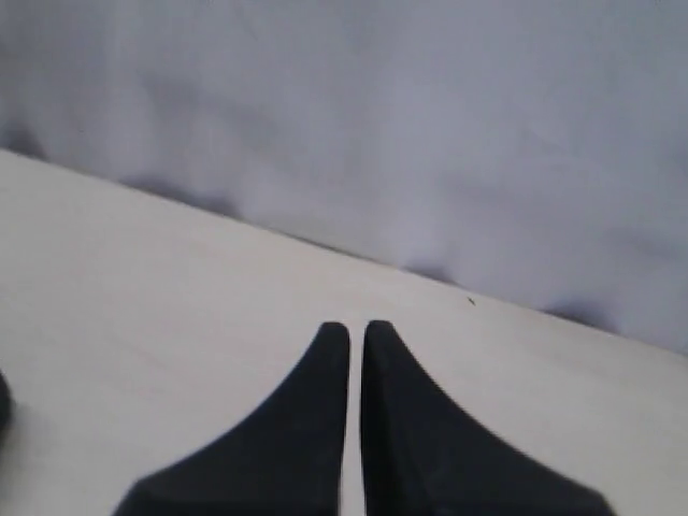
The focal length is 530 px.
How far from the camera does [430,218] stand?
49.9 centimetres

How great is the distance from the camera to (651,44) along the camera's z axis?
37.0cm

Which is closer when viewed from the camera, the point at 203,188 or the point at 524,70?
the point at 524,70

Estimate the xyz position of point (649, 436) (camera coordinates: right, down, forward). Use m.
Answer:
(0.279, 0.183, 0.487)

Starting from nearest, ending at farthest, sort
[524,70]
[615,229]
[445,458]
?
[445,458] < [524,70] < [615,229]

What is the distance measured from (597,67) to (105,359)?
1.371ft

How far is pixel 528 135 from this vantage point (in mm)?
430

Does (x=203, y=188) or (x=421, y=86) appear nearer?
(x=421, y=86)

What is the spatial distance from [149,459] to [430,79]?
13.27 inches

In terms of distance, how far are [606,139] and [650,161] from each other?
0.044 m

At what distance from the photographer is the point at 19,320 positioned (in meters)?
0.398

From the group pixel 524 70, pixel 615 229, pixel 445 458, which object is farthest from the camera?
pixel 615 229

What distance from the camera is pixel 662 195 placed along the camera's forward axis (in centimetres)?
45.2

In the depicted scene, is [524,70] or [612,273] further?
[612,273]

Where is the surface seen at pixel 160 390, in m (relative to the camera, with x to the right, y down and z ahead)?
(-0.134, 0.114, 0.392)

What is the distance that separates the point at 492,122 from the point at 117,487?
374mm

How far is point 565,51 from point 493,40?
0.169 feet

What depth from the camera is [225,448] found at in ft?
0.217

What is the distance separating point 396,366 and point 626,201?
439 millimetres

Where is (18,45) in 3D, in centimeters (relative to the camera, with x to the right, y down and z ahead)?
(-26.6, -15.6, 43.9)

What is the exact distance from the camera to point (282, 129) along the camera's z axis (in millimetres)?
456

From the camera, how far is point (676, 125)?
0.408m

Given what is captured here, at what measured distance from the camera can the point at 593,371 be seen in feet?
1.720
